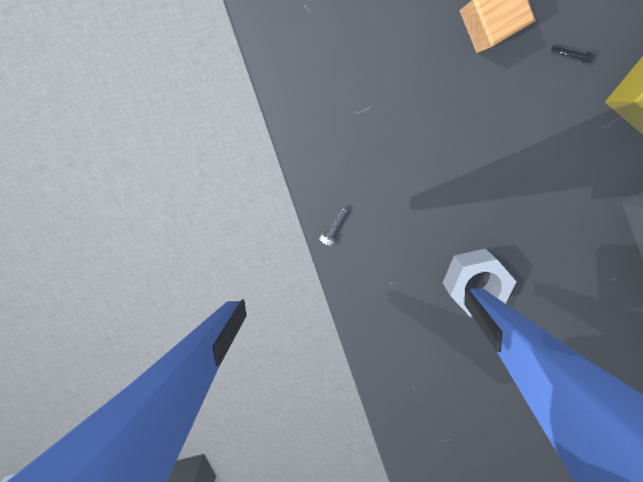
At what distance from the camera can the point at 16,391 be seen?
124.1 cm

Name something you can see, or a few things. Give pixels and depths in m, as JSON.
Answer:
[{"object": "bolt", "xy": [328, 236], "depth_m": 0.250}, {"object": "cube", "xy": [494, 20], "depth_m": 0.188}, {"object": "nut", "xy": [473, 265], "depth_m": 0.238}]

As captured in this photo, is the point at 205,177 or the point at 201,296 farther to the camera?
the point at 201,296

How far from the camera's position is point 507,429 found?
0.308m

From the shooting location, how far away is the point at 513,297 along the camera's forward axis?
26.7 cm

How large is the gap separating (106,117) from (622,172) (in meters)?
1.048

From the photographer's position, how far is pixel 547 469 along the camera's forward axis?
0.322 m

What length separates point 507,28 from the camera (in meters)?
0.189

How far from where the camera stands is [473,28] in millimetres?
202

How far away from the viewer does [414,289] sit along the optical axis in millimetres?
268

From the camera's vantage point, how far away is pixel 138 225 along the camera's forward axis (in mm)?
1043

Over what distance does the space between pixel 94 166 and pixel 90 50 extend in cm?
27.1

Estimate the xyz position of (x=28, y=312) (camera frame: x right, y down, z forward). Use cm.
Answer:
(-83.9, 20.7, 114.4)

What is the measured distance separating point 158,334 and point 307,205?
106.3cm

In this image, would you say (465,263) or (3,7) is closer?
(465,263)

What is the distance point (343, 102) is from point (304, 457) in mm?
1360

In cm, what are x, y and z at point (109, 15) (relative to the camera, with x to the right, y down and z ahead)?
(-47.4, -50.7, 87.9)
